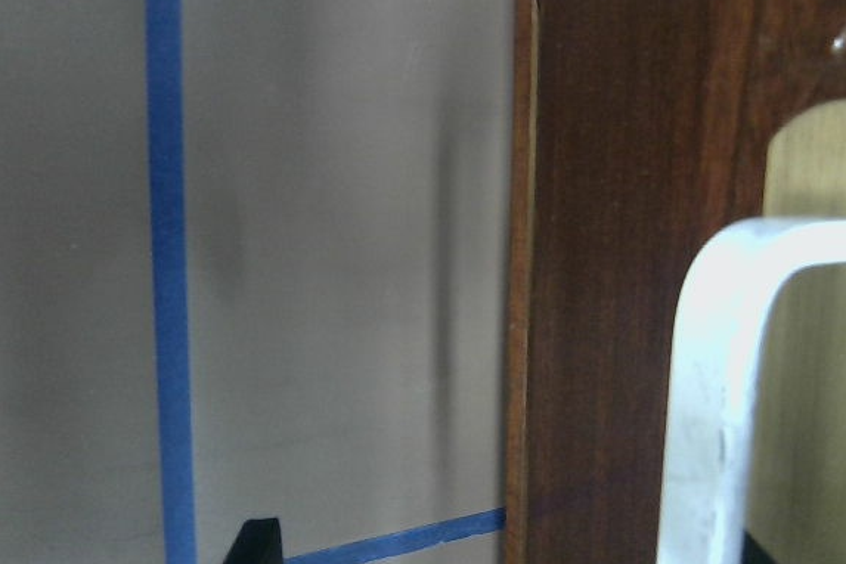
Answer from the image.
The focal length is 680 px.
For the TCP to reach the white handle located at <712, 431>, what translation is needed in the TCP frame in m? Number only. Use signs: + is left and up and forward.
[-0.039, +0.035, -0.033]
